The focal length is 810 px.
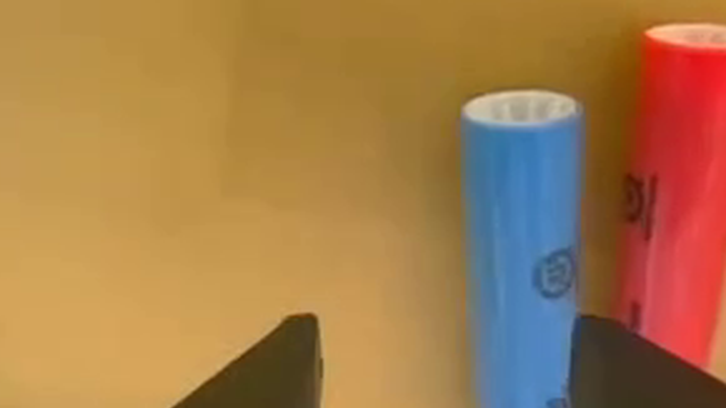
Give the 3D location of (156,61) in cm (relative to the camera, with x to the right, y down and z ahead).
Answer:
(-3.3, -2.3, 12.9)

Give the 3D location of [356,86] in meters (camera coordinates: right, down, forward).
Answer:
(-0.001, -0.019, 0.132)

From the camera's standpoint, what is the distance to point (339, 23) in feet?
0.418

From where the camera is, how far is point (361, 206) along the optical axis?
14.0cm

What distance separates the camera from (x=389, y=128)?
0.135m

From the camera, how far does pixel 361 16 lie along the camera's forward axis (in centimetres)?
12.7

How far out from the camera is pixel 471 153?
0.398 ft

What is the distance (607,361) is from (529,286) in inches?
1.35

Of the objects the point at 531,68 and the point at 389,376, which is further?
the point at 389,376

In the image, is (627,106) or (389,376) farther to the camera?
(389,376)

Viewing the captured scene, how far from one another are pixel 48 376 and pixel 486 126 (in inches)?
3.73

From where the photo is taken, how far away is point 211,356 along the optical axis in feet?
0.495

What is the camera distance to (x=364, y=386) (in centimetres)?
15.5

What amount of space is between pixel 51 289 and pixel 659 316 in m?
0.105

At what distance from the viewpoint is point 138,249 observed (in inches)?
5.59

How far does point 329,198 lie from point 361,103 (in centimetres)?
1.8

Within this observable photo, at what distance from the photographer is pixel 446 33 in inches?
5.07

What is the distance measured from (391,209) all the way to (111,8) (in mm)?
56

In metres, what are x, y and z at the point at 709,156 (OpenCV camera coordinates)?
(0.051, -0.007, 0.119)

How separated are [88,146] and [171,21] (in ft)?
0.084

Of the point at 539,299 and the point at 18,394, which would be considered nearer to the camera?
the point at 539,299
